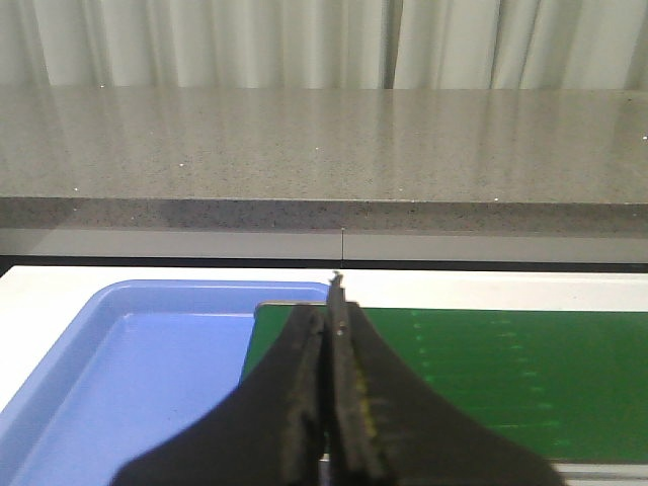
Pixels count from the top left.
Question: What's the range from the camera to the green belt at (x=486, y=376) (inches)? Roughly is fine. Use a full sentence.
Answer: The distance between the lens and the green belt at (x=486, y=376) is 14 inches.

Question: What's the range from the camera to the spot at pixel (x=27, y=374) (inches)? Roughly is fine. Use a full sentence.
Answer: The distance between the lens and the spot at pixel (x=27, y=374) is 18 inches.

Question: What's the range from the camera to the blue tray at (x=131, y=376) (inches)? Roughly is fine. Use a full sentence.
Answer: The distance between the lens and the blue tray at (x=131, y=376) is 18 inches.

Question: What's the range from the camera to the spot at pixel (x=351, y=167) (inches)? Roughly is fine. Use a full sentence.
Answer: The distance between the lens and the spot at pixel (x=351, y=167) is 27 inches.

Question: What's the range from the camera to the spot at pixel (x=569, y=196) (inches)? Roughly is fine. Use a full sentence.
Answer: The distance between the lens and the spot at pixel (x=569, y=196) is 23 inches.

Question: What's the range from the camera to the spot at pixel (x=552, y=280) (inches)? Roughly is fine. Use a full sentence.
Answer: The distance between the lens and the spot at pixel (x=552, y=280) is 23 inches.

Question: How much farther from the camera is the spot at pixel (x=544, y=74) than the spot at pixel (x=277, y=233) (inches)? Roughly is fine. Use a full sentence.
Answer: In this image, the spot at pixel (x=544, y=74) is behind the spot at pixel (x=277, y=233) by roughly 22 inches.

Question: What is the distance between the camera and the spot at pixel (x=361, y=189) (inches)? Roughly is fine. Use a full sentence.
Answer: In camera coordinates, the spot at pixel (x=361, y=189) has a depth of 24 inches.

